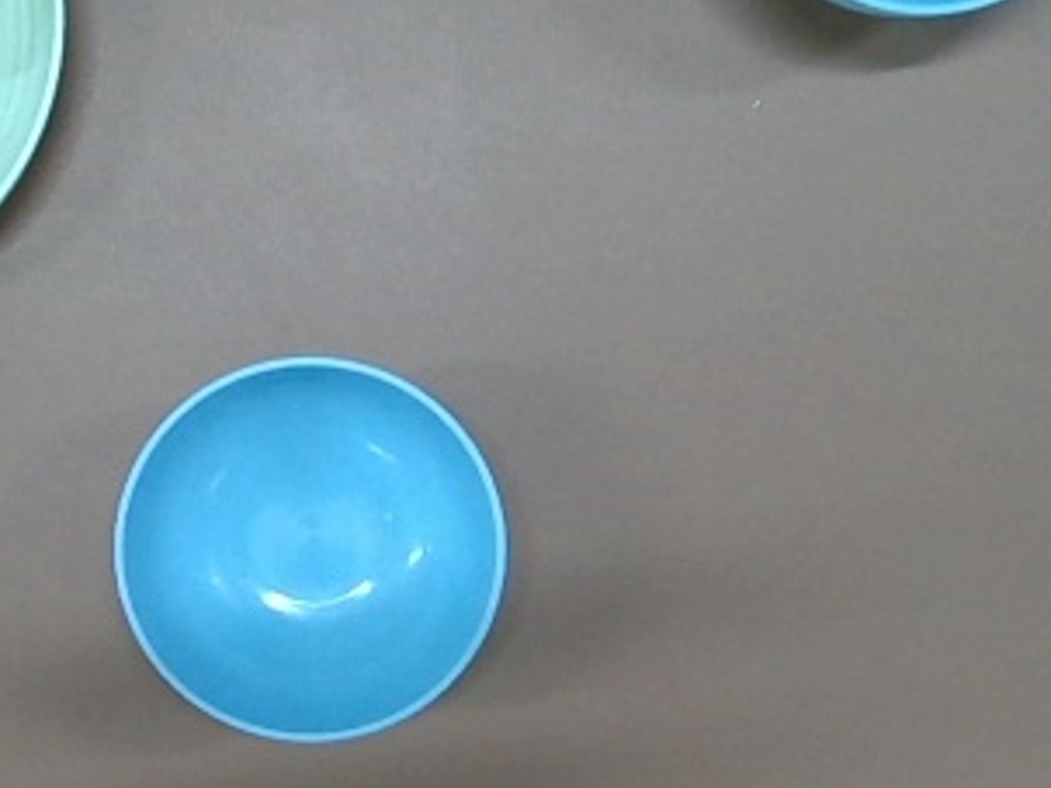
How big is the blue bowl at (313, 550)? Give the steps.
Real size ≈ 13.4 cm
Edges: (116, 550), (504, 550)
Size in pixels = 504 - 116 = 388 px
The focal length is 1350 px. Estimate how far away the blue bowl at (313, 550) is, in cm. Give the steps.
Distance = focal length × real size / size in pixels = 1350 × 13.4 / 388 = 46.6 cm
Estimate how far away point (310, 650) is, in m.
0.498
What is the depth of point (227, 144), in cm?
49.4
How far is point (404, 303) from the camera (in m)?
0.503
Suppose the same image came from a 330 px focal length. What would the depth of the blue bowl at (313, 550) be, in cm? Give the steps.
Distance = focal length × real size / size in pixels = 330 × 13.4 / 388 = 11.4 cm
